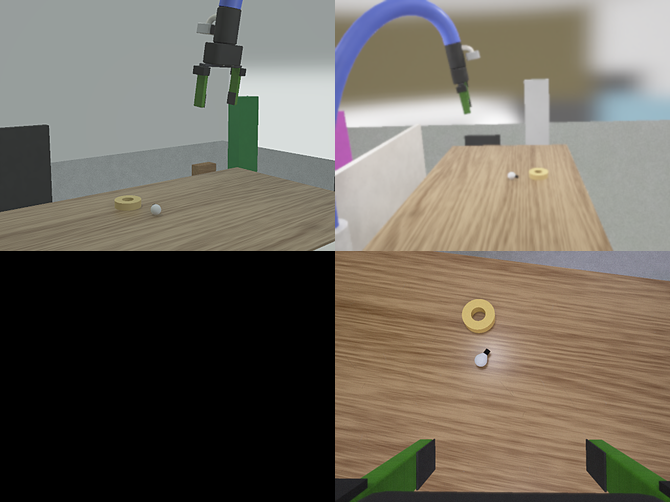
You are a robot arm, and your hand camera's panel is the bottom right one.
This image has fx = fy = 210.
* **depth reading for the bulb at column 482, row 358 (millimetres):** 423
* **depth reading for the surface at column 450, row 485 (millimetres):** 406
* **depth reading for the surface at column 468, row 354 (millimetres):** 452
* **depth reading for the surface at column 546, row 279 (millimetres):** 478
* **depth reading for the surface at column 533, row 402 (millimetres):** 429
